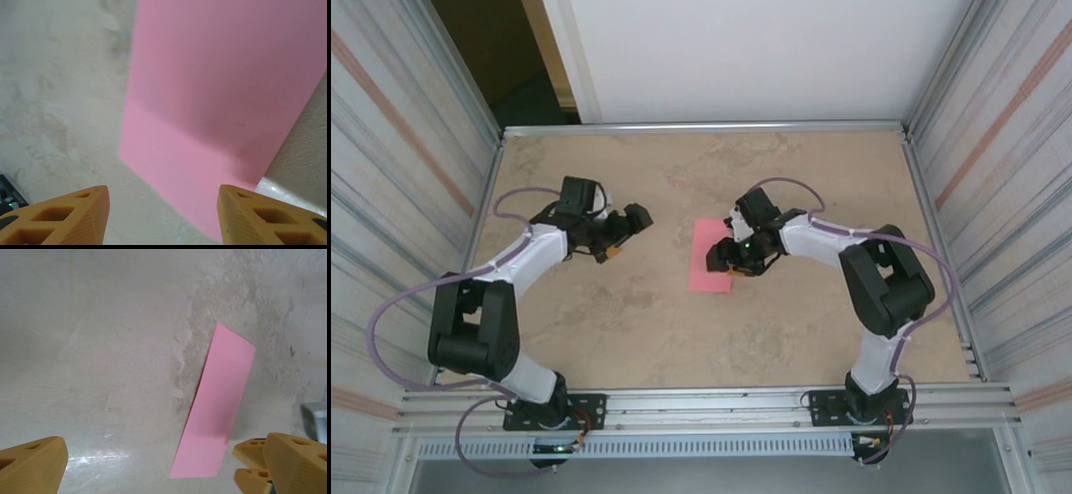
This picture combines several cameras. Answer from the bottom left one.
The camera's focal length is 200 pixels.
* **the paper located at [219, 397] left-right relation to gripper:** right
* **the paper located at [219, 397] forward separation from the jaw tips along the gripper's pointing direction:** 15.8 centimetres
